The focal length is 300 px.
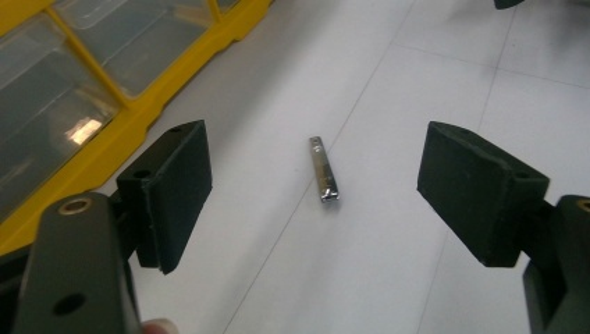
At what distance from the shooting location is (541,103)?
230mm

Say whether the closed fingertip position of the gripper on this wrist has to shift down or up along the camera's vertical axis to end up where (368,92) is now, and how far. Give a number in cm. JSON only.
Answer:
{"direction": "up", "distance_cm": 5.8}

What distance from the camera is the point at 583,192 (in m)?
0.189

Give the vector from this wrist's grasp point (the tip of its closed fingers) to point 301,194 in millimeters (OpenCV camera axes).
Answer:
(0, 23, 101)

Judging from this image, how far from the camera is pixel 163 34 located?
0.243 metres

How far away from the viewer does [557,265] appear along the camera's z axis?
6.4cm

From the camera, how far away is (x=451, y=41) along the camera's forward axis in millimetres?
279

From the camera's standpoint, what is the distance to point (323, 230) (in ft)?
0.635

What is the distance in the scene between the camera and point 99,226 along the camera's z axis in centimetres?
6.5

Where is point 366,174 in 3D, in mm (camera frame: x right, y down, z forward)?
(50, 5, 212)

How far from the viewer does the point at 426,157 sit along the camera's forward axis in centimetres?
10.6

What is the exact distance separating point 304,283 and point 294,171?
77 mm

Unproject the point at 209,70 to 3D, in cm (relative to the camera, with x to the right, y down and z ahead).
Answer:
(-8.2, -9.3, 28.9)

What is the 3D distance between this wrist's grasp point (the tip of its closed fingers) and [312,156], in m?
0.113

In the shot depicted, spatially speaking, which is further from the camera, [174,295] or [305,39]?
[305,39]

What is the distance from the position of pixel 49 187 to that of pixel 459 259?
0.268 metres

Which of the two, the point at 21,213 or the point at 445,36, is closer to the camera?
the point at 21,213

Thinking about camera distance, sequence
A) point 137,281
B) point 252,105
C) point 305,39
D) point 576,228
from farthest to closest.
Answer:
point 305,39 > point 252,105 > point 137,281 > point 576,228

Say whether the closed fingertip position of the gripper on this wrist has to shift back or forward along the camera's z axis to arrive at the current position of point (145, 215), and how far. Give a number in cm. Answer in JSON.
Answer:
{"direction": "back", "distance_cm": 3.2}

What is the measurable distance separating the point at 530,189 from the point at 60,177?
0.258 meters

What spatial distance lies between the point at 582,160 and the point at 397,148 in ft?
0.393

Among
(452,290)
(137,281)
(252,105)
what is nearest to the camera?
(452,290)

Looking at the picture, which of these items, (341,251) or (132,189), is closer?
(132,189)

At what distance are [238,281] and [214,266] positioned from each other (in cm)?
1.9

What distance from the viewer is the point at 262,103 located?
25.9 cm

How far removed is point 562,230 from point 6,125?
252mm

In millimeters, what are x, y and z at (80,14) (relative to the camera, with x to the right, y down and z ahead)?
(-128, -91, 178)
